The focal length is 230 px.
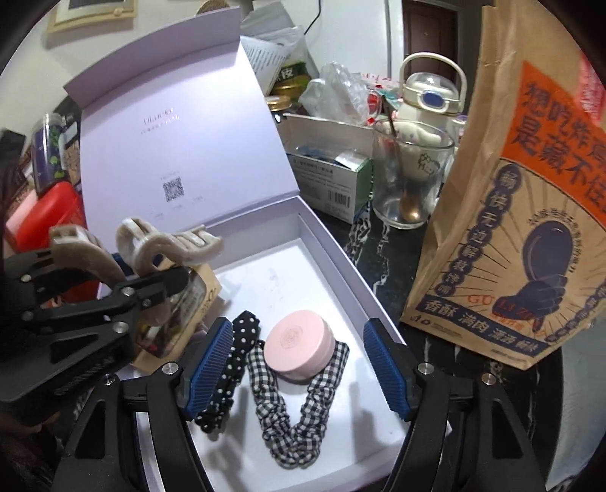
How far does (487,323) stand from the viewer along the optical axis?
0.12 m

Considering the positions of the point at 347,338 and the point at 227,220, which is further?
the point at 227,220

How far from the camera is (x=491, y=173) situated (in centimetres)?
7.0

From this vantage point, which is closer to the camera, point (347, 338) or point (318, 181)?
point (347, 338)

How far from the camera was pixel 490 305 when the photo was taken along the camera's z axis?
0.11 meters

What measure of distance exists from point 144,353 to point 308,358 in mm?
117

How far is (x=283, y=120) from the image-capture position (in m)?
0.24

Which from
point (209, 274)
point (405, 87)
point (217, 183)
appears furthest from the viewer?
point (405, 87)

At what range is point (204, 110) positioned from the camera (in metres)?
0.18

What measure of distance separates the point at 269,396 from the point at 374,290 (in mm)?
130

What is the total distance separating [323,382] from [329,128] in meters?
0.23

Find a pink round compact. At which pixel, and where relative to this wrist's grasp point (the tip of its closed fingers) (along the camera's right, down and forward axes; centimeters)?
(299, 349), offset (-0.1, 2.3, 1.4)

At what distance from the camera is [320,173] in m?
0.24

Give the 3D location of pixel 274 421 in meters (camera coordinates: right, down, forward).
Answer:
(-0.015, 0.103, 0.121)

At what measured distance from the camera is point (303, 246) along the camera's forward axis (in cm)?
24.0

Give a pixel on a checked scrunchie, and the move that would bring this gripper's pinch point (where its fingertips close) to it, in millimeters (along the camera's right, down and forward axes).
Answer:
(317,402), offset (11, 55, -2)

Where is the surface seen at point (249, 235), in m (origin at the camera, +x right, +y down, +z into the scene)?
(-0.048, -0.022, 0.220)

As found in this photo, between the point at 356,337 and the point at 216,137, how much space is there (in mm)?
216

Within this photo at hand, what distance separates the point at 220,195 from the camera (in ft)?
0.64
